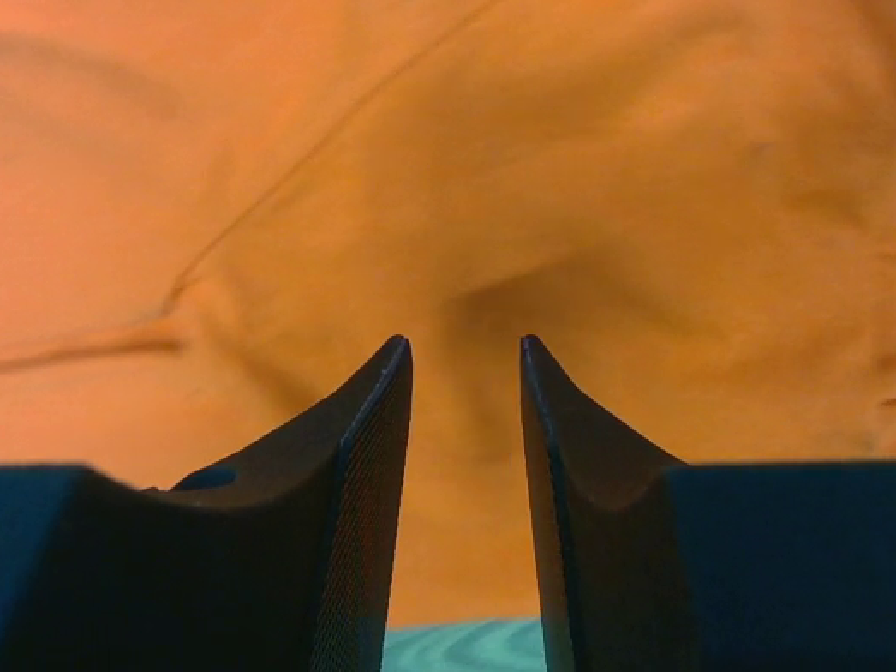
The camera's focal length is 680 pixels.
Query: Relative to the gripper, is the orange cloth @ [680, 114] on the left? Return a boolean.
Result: false
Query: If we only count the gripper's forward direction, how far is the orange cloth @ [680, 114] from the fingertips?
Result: Around 0.04m to go.
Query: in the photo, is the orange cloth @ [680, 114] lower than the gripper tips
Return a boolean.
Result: False.
